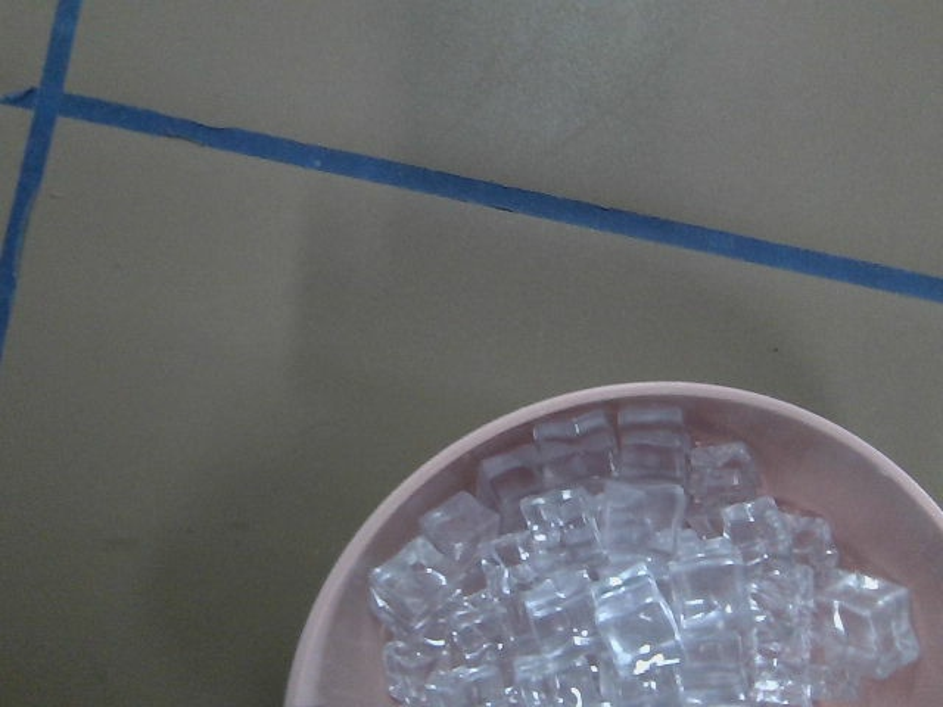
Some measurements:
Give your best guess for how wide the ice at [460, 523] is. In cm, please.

2.1

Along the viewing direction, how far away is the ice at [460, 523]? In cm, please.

23.8

